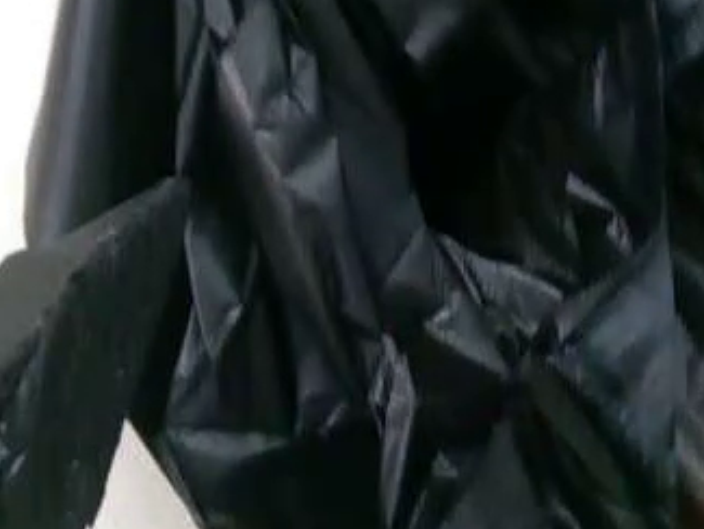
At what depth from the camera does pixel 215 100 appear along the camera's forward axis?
17.8 centimetres

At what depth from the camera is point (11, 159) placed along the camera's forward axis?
24.5 cm

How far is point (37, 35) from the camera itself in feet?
0.76

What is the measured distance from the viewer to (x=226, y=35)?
175mm

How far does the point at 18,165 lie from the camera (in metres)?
0.25
